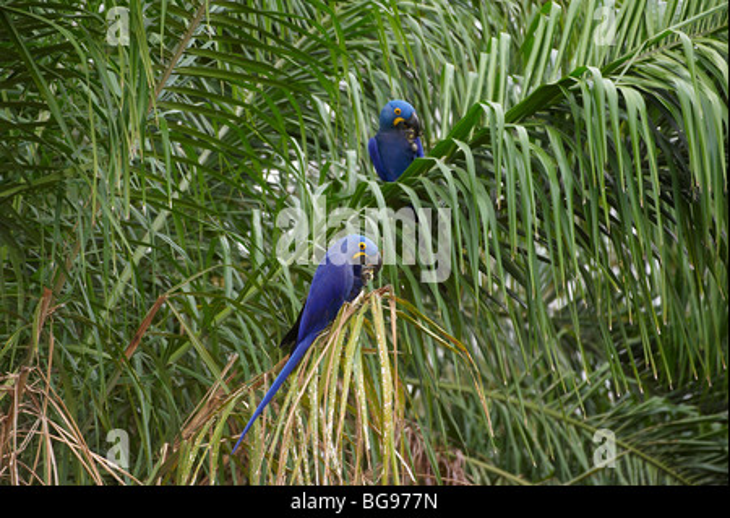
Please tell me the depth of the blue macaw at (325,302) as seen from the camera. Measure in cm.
452.9 cm
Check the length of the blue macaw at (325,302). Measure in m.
0.880 m
